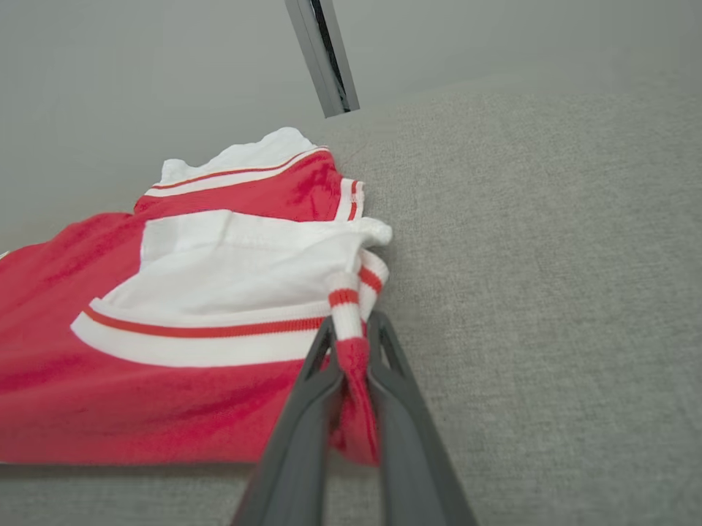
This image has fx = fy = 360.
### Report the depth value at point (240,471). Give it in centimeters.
12.9

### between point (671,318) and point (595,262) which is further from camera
point (595,262)

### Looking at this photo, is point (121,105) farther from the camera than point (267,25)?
yes

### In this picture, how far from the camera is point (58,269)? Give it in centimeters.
22.7

